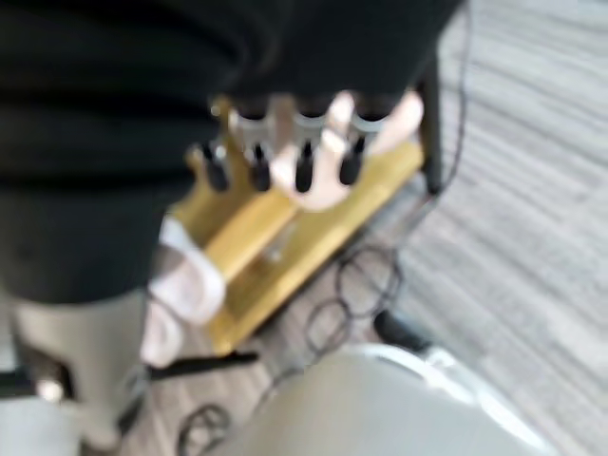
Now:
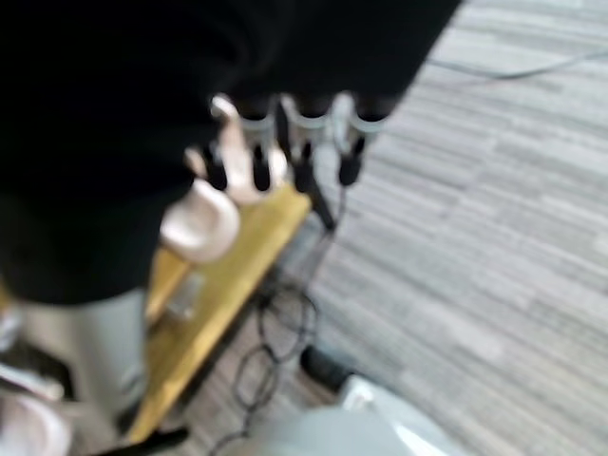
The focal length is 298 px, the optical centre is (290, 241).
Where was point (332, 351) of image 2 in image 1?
[410, 320]
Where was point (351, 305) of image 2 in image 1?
[440, 279]
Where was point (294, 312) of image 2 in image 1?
[376, 274]
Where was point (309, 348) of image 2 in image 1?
[384, 312]
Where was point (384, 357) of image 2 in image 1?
[466, 338]
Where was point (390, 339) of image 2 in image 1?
[478, 322]
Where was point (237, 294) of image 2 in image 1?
[324, 246]
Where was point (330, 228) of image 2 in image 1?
[434, 193]
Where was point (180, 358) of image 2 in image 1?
[264, 294]
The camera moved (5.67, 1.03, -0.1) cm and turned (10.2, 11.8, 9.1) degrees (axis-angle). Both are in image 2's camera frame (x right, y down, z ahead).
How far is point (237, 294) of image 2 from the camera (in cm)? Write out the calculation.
In image 1: (324, 246)
Lens distortion: small
Corrected for the turn = (324, 246) rotated by (-10.2, -11.8, -9.1) degrees = (267, 299)
Disparity in x = 267 - 237 = 30 px
Pixels from centre = 267 - 290 = -23 px
Depth = (focal length * move right - pixels from centre * move ahead) / disparity = (298 * 5.67 - (-23) * (-0.1)) / 30 = (1689.66 - 2.3) / 30 = 1687.36 / 30 = 56.2 cm
